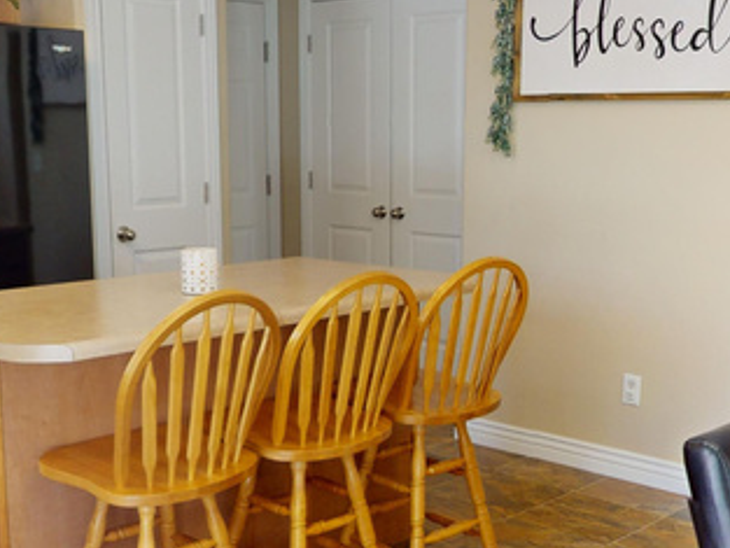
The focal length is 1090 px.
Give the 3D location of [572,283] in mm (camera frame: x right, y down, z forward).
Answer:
(818, 43, 4292)

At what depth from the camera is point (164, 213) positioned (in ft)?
15.2

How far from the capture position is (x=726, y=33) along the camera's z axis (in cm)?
373

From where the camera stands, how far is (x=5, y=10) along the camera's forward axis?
14.9ft

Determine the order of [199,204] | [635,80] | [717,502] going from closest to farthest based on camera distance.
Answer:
[717,502] < [635,80] < [199,204]

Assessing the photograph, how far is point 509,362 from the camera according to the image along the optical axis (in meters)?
4.60

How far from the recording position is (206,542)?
2.59 m

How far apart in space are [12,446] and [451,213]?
311 centimetres

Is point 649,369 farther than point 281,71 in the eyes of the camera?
No

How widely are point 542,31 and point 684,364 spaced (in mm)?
1376

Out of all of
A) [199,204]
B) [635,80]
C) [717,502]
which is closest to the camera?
[717,502]

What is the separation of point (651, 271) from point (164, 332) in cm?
237

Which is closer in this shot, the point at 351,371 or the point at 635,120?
the point at 351,371

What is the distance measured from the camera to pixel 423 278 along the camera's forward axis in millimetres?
3326

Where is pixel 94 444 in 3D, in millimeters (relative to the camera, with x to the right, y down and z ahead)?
(-656, 416, 2607)

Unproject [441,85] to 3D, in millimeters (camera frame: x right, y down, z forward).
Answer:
(366, -892, 5231)

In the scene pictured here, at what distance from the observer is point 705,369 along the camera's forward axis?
3930mm

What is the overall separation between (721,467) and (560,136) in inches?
113

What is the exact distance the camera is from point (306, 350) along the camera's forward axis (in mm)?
2460

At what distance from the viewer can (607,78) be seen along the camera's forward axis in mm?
4040

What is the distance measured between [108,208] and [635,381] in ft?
7.23

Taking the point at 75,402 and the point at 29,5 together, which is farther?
the point at 29,5

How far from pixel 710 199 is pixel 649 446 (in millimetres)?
973
